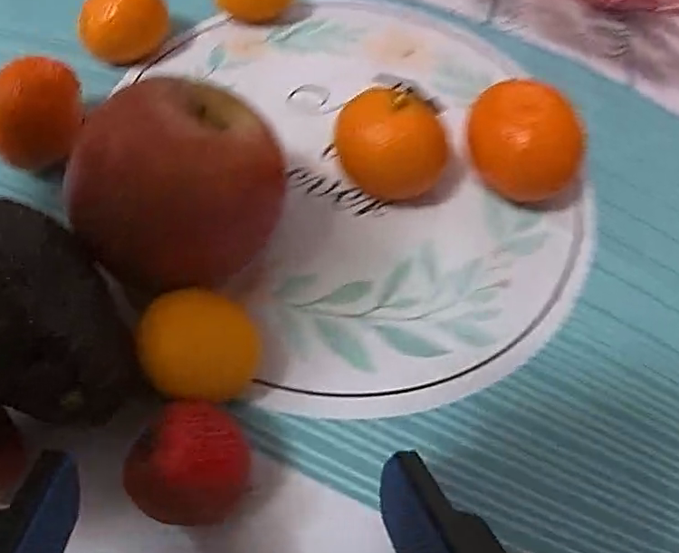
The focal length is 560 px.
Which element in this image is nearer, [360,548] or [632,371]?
[360,548]

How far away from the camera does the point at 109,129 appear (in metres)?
0.138

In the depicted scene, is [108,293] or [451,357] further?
[451,357]

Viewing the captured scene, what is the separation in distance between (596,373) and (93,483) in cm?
16.6

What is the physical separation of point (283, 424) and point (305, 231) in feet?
0.220

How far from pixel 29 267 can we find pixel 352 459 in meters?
0.104

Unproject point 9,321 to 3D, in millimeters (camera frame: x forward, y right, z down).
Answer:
(114, -78, 10)

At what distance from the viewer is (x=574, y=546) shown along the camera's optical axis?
14.6cm

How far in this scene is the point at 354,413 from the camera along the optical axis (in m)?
0.162

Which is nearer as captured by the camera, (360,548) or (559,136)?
(360,548)

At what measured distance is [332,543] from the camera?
0.470 ft

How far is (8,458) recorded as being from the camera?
0.129m

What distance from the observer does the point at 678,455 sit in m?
0.162

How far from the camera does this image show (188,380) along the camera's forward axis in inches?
5.45

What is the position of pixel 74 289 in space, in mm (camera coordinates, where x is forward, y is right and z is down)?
(126, -65, 3)

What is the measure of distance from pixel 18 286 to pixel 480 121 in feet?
0.512

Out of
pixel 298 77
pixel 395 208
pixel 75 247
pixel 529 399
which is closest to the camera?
pixel 75 247

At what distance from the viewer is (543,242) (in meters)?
0.196

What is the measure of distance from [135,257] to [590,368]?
0.150 m

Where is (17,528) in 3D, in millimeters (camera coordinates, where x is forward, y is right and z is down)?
(72, -51, 41)

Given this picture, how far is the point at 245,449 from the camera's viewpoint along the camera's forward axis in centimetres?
13.6

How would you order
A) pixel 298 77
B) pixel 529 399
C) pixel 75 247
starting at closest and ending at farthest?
pixel 75 247 → pixel 529 399 → pixel 298 77

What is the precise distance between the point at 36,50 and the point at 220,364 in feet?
0.682
